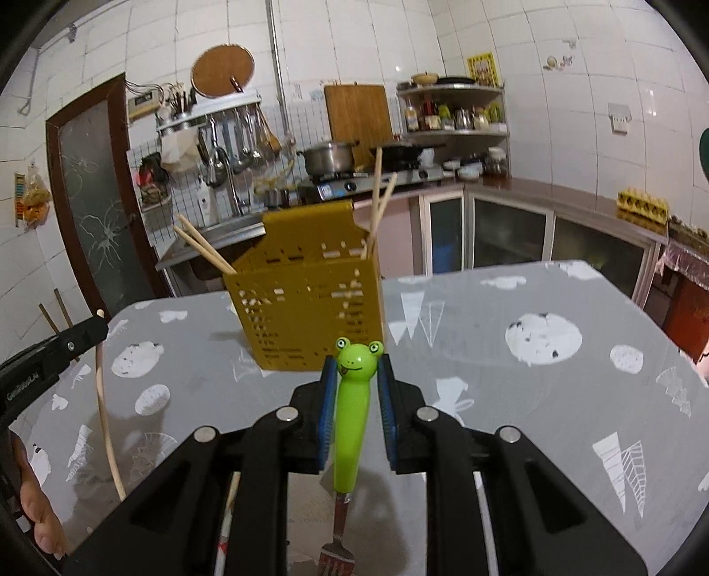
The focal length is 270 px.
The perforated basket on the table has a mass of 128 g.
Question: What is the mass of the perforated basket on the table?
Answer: The perforated basket has a mass of 128 g.

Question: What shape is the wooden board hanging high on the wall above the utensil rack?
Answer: The hanging wooden board is round.

Question: Can you see whether the surface at (339, 208) or the surface at (451, 154) is farther from the camera?
Answer: The surface at (451, 154)

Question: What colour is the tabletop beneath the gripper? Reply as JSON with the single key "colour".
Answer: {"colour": "grey"}

Question: What is the distance between the surface at (476, 127) and the green frog handle seen at (352, 412), measured point to point in inches?
Answer: 74.7 inches

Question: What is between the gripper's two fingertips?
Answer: A fork with a green frog-shaped handle is between the gripper's fingertips.

